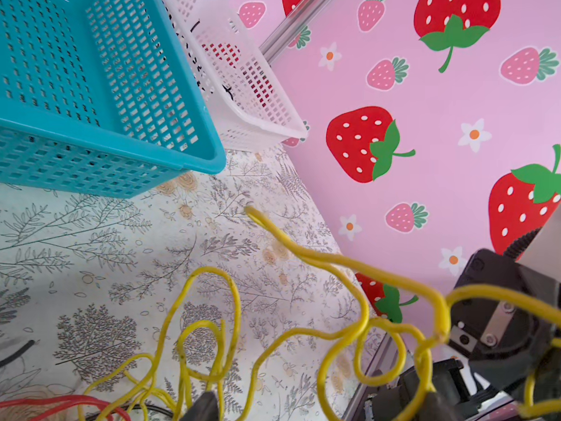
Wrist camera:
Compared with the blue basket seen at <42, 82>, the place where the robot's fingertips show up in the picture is lower.
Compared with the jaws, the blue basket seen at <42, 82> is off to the left.
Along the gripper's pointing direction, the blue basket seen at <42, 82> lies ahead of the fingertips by 0.283 m.
